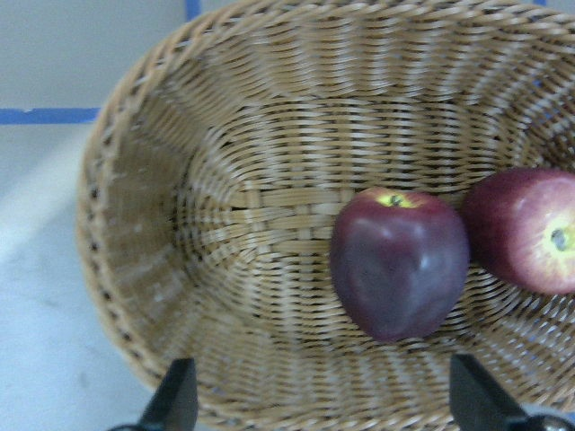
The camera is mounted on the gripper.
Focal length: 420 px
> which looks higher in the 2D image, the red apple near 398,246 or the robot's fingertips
The red apple near 398,246.
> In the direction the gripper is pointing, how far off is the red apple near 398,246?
About 0.066 m.
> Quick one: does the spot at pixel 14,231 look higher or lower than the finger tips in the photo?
Higher.
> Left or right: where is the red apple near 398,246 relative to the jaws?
Right.
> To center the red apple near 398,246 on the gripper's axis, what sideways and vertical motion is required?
0.046 m right and 0.034 m up.
